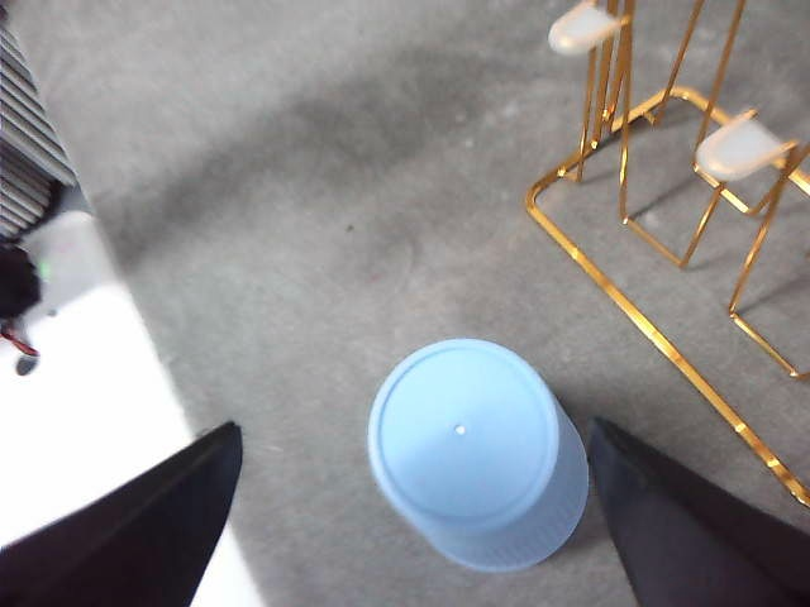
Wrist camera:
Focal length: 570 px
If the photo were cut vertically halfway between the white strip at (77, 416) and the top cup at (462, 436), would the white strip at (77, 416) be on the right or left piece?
left

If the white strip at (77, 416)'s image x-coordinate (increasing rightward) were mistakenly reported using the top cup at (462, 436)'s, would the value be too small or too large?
too large

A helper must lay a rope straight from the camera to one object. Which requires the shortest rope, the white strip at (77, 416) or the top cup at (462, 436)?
the top cup

